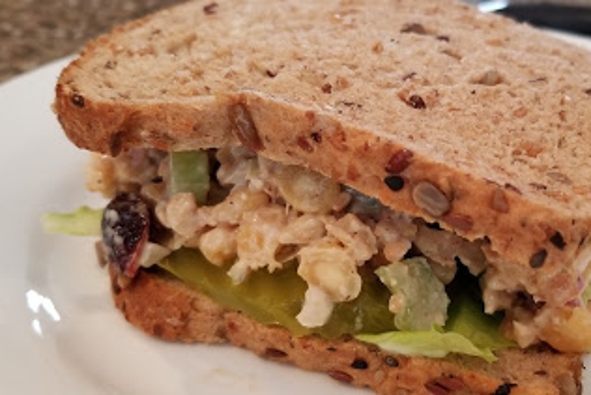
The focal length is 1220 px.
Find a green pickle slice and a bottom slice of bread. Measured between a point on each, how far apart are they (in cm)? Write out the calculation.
Green pickle slice: at (346, 315), depth ≈ 25.7 cm
Bottom slice of bread: at (365, 365), depth ≈ 25.7 cm
Offset across the image ≈ 1.1 cm
Depth offset = 25.7 - 25.7 = 0.0 cm
Total distance = sqrt(offset across the image^2 + depth offset^2) = sqrt(1.1^2 + 0.0^2) = 1.1 cm
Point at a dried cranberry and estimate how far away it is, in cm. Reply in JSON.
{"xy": [126, 233], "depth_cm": 27.2}
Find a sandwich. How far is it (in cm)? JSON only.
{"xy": [363, 191], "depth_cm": 24.9}
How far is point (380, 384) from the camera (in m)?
0.256
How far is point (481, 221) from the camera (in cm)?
23.8
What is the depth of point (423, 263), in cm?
25.4
